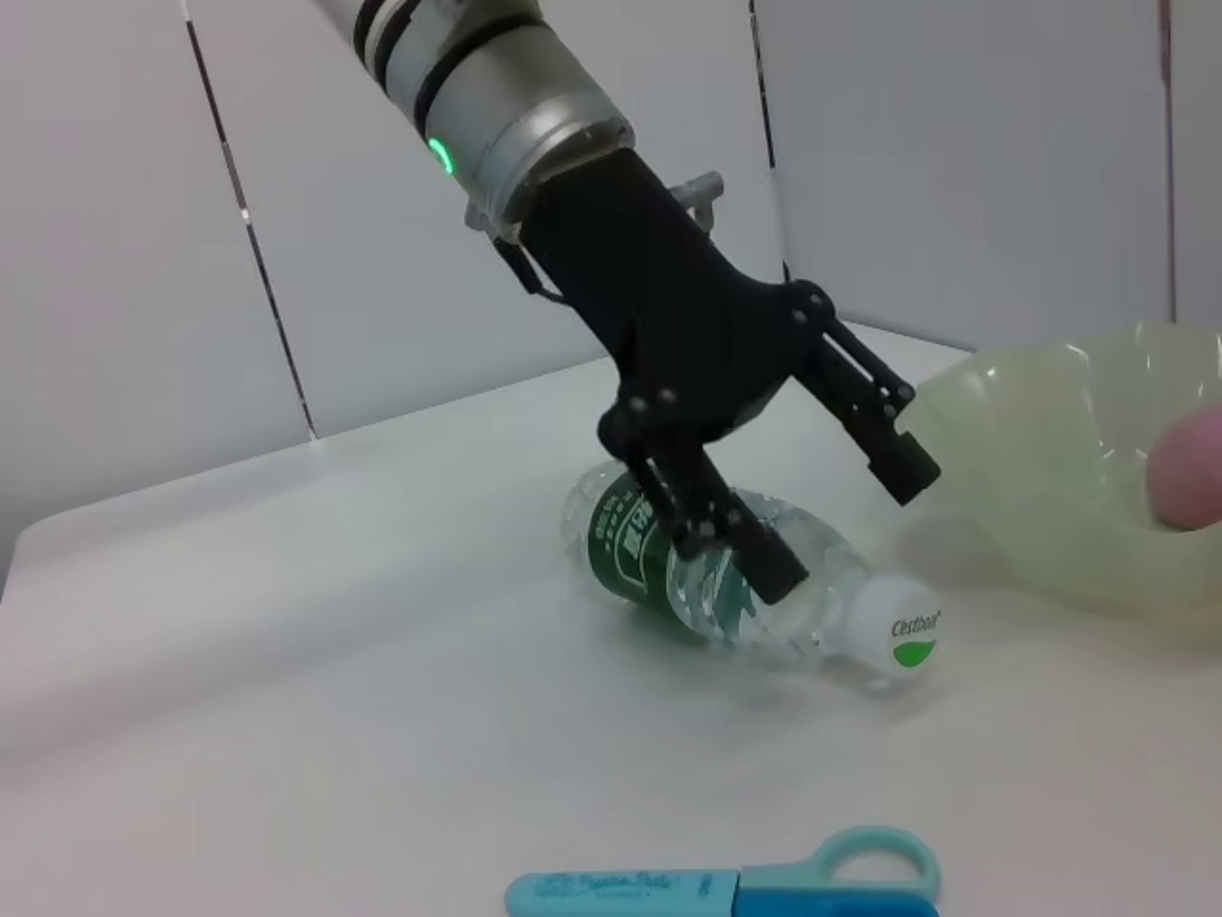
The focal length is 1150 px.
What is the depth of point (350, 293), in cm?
83.7
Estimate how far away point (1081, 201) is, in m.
0.629
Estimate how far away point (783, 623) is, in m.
0.416
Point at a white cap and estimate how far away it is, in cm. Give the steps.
Position in the image: (892, 619)
Edge pixels: (871, 668), (914, 581)
Apparent span = sqrt((914 - 871)^2 + (668 - 581)^2) = 97 px
Actual span ≈ 3.3 cm
Distance from the camera = focal length * actual span / apparent span = 1150 * 3.3 / 97 = 39.1 cm
